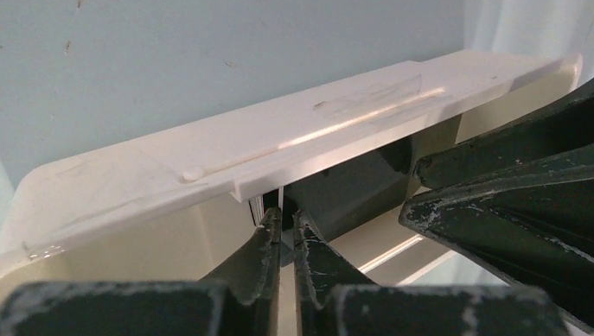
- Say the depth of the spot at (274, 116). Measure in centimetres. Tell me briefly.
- The spot at (274, 116) sits about 15.3 centimetres away.
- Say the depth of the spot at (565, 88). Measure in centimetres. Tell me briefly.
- The spot at (565, 88) sits about 20.1 centimetres away.
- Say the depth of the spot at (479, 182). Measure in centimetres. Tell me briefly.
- The spot at (479, 182) sits about 14.1 centimetres away.
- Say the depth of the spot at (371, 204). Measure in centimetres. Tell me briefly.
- The spot at (371, 204) sits about 21.1 centimetres away.
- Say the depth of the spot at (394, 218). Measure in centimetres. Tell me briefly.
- The spot at (394, 218) sits about 22.0 centimetres away.
